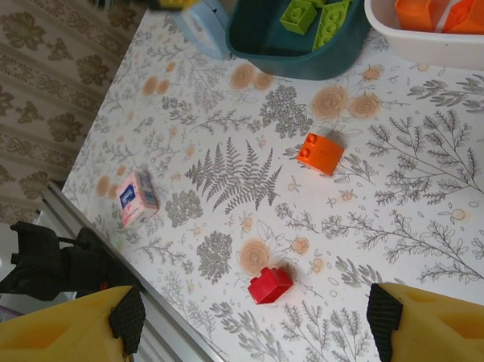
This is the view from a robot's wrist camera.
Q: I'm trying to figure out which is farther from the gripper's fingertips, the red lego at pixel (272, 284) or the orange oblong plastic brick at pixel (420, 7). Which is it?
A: The orange oblong plastic brick
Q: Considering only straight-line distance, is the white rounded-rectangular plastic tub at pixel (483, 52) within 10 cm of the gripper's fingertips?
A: No
